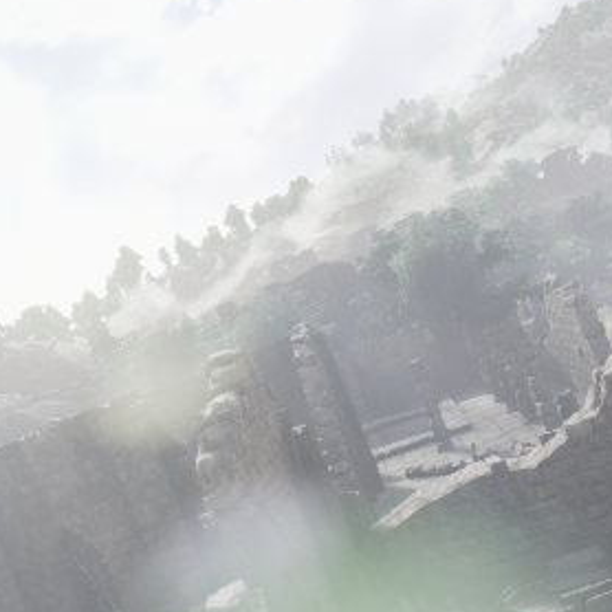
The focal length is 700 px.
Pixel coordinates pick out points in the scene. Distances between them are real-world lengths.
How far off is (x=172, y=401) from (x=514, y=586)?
16.1 m

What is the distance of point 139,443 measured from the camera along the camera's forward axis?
17794mm

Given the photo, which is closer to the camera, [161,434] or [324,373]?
[161,434]

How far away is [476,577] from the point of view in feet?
56.9

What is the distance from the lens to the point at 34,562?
18.4 m

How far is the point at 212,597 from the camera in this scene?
836 centimetres

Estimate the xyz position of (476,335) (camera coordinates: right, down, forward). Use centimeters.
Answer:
(1022, 234, 4635)

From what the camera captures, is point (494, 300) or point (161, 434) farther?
point (494, 300)

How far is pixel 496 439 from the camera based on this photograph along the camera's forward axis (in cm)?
2922

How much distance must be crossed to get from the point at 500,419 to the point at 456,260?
17276 mm

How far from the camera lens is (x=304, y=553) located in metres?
12.3

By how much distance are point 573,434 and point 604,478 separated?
1298mm

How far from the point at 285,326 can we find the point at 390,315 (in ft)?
24.0

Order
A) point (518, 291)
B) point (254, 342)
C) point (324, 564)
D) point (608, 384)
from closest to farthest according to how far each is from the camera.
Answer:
point (324, 564) < point (608, 384) < point (518, 291) < point (254, 342)

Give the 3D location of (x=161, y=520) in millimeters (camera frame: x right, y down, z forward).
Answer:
(-3850, 5726, 17758)

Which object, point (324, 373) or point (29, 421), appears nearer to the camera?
point (324, 373)

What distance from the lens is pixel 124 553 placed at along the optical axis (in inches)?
714

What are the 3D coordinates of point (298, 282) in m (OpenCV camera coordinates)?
(-1.02, -1.41, 61.53)

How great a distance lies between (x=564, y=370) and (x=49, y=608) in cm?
2476

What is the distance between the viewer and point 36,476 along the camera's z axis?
1835 cm

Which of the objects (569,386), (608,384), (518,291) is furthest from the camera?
(518,291)

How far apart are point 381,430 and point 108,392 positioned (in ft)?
106

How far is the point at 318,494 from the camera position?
16.7 meters
